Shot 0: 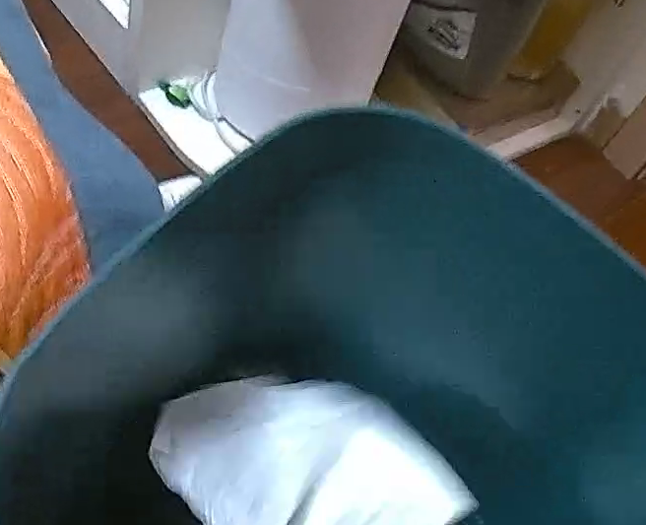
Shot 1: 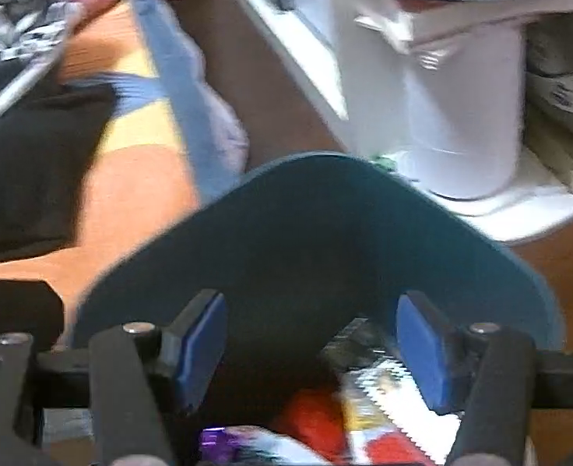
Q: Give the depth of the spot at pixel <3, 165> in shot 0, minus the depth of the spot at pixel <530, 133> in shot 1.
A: -0.591 m
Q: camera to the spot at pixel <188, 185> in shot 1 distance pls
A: approx. 0.482 m
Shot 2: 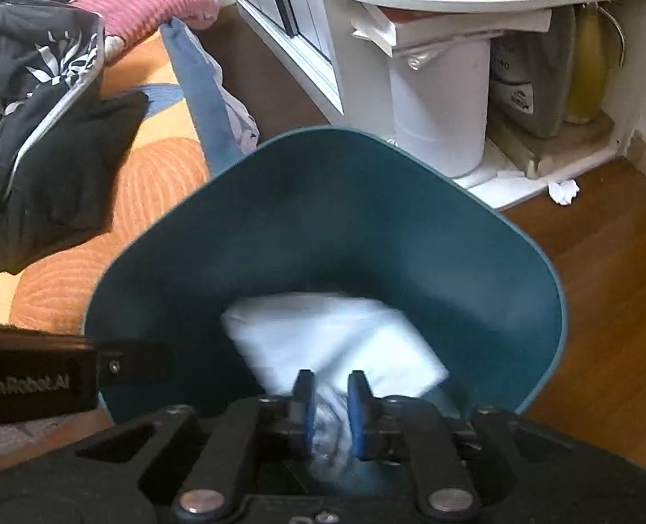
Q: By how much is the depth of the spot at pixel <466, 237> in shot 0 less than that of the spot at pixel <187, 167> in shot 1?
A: 0.186 m
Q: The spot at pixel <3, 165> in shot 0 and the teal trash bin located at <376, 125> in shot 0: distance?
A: approx. 0.159 m
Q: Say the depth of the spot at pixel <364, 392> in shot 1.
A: approx. 0.510 m
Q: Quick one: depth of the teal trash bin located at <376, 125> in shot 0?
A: approx. 0.286 m
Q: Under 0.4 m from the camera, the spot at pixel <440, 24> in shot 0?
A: no
